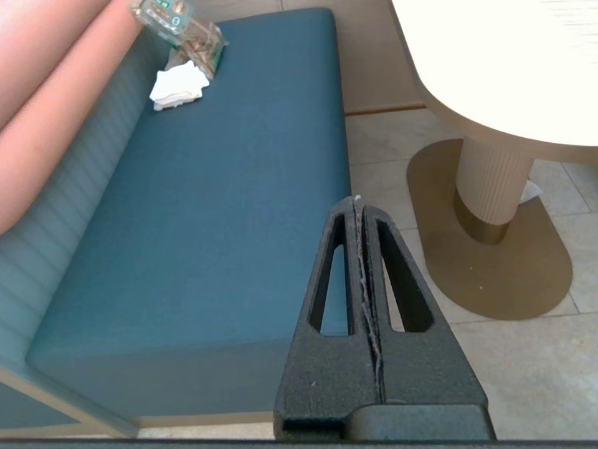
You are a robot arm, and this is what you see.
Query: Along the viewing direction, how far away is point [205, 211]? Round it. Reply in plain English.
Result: Maybe 78 cm.
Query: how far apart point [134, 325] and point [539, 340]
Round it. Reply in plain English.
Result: Just about 92 cm.
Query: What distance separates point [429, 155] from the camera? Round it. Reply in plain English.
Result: It's roughly 145 cm from the lens.
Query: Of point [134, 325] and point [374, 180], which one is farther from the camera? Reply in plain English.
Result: Farther: point [374, 180]
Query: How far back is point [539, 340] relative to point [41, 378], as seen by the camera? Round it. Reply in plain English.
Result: About 28 cm further away.
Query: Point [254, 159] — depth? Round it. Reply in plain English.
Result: I'd say 85 cm.
